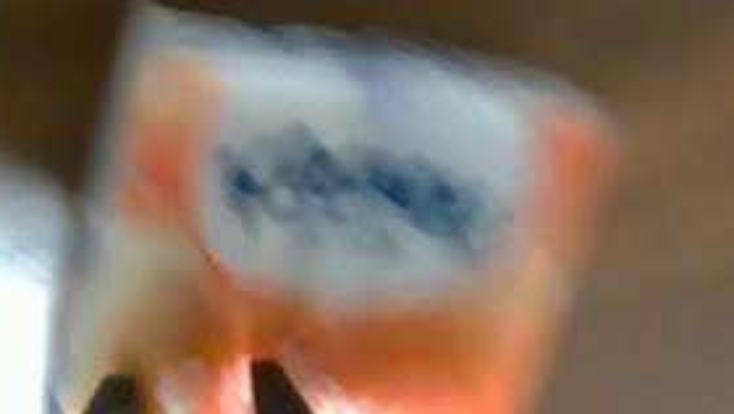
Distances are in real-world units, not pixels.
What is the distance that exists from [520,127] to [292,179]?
0.02 metres

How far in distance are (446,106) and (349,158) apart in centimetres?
1.1

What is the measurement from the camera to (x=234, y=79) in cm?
7.9

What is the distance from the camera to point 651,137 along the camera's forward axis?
0.13 m

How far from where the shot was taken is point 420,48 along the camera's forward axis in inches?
4.58

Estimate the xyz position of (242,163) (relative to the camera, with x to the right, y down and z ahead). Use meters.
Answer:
(-0.012, -0.004, 0.081)

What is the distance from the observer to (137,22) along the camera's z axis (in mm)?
102

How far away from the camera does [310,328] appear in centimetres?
9.1

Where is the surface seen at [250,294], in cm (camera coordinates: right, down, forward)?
(-1.2, 0.9, 8.7)

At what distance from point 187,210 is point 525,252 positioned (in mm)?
37

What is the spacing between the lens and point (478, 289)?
9.5cm

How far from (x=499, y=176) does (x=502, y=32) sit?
0.118 feet

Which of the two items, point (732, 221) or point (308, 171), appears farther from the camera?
point (732, 221)

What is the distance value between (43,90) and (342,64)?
4.2 centimetres

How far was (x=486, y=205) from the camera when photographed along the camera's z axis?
0.298 feet

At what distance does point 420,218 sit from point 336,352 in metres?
0.02

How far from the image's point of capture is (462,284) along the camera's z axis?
0.09 m

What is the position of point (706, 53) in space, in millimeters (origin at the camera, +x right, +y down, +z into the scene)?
(46, -22, 131)

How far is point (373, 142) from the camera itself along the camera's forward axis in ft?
0.28
